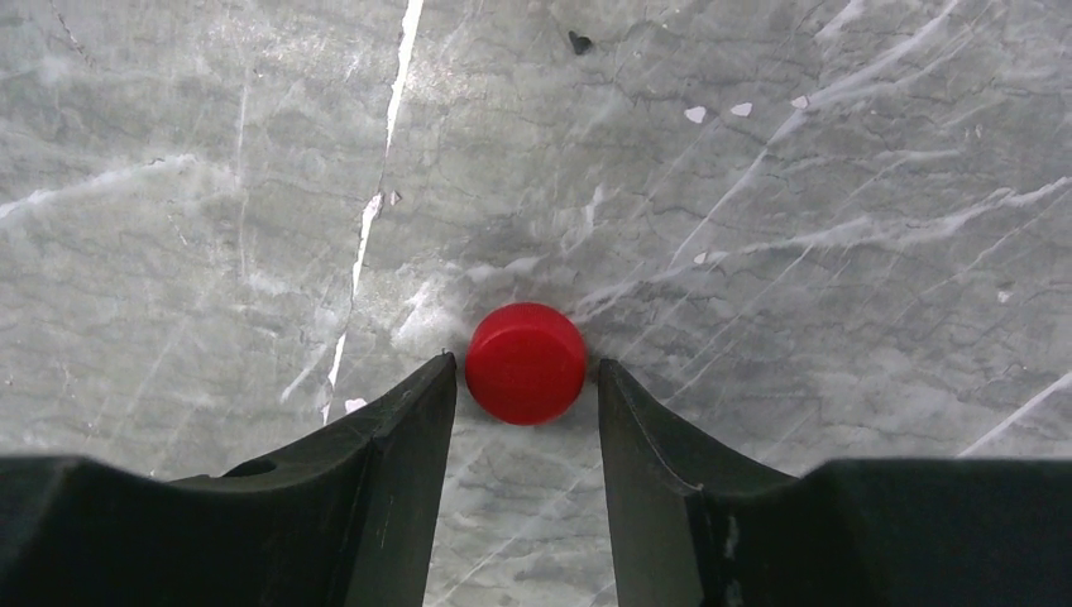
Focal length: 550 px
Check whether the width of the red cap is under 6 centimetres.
Yes

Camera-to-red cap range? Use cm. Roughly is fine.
14

